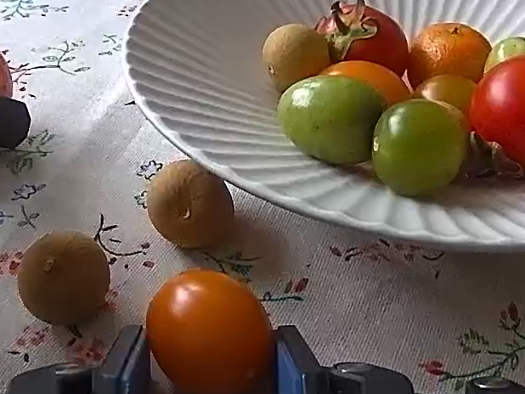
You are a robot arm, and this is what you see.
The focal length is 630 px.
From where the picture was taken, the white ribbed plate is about 23.2 cm away.
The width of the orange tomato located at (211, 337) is 2.6 cm.
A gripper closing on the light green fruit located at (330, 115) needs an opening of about 3.1 cm.
